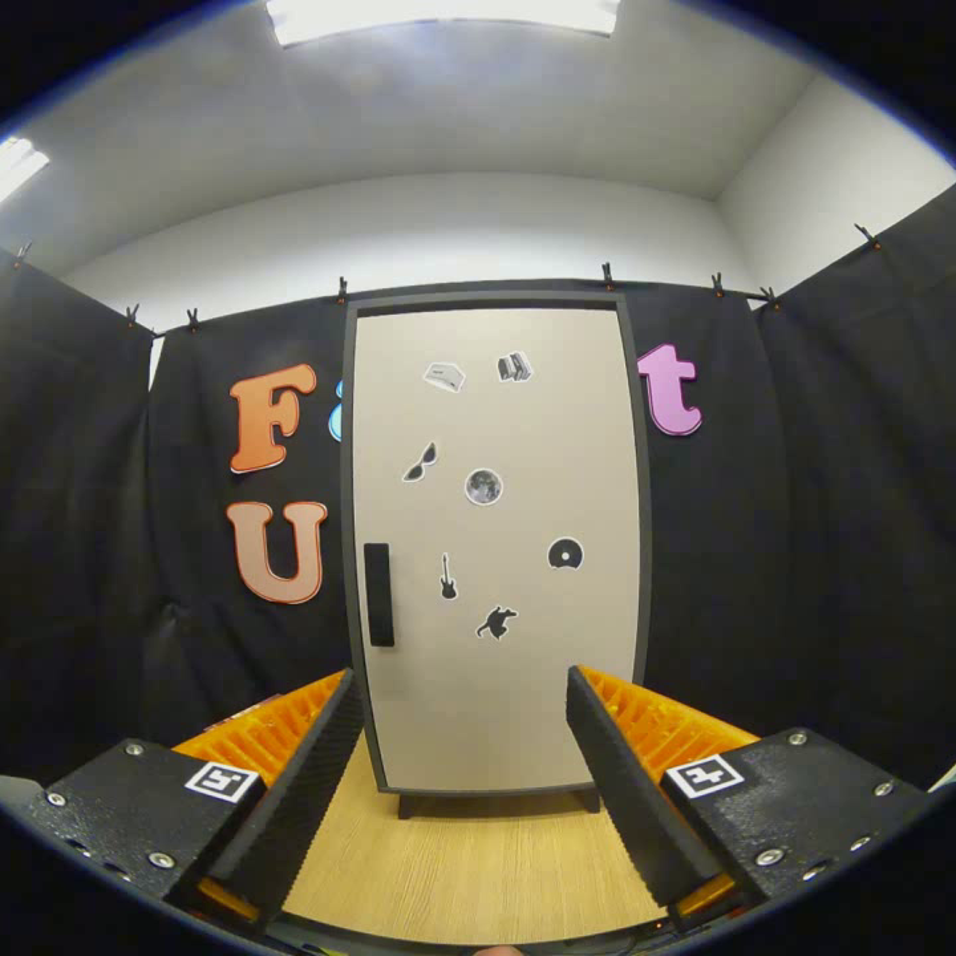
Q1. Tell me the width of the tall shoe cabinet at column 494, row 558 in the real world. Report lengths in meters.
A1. Roughly 0.31 meters.

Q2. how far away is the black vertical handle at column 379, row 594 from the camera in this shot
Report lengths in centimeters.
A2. Around 44 centimeters.

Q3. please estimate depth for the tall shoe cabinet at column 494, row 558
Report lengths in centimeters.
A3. Approximately 44 centimeters.

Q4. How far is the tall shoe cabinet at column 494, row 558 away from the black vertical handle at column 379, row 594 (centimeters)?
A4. Looks like 13 centimeters.

